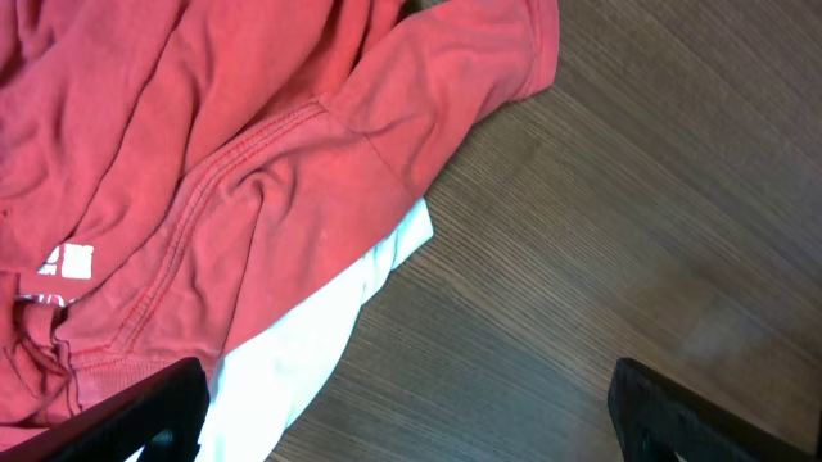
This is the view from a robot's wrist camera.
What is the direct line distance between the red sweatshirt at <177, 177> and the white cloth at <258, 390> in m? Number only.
0.11
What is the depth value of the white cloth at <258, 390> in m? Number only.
0.21
